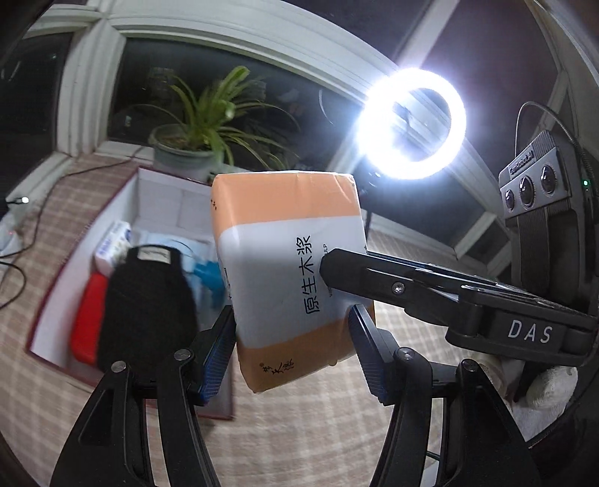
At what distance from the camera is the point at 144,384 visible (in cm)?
5.7

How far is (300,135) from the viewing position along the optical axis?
54.4 centimetres

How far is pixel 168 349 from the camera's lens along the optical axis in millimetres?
182

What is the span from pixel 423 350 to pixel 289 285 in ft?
1.574

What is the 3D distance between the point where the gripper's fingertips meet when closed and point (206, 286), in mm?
207

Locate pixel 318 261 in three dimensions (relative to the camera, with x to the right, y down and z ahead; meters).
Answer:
(0.011, 0.005, 0.112)

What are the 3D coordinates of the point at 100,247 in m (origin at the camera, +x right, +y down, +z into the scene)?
(-0.244, -0.004, 0.214)

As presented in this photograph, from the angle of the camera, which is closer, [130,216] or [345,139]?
[130,216]

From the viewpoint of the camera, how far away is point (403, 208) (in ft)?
2.590

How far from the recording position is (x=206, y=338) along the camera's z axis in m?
0.084

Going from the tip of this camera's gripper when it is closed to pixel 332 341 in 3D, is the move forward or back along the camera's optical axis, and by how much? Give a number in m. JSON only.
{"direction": "back", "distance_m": 0.018}

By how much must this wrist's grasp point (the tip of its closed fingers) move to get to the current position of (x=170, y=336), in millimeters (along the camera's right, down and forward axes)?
(-121, 49, 59)

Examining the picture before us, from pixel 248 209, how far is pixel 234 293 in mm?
37

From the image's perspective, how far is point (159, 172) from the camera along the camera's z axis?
298 mm

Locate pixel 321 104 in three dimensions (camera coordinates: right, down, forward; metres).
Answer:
(0.066, -0.360, 0.489)

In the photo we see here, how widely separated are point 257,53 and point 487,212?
122.2cm

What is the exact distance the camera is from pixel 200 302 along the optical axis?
281 mm

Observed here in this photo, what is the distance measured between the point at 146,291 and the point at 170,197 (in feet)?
0.620

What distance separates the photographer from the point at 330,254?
4.32 inches

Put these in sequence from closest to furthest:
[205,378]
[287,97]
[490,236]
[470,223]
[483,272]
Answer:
[205,378] < [287,97] < [470,223] < [490,236] < [483,272]

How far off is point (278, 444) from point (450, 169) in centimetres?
88.5

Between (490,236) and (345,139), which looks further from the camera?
(490,236)

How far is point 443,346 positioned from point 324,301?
21.69 inches

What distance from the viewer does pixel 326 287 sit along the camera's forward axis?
0.113 meters

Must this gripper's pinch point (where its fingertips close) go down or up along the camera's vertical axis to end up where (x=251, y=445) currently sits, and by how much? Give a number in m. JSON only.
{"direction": "down", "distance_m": 0.186}

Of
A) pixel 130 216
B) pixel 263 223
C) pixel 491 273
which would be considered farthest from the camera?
pixel 491 273

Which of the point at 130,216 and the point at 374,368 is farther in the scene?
the point at 130,216
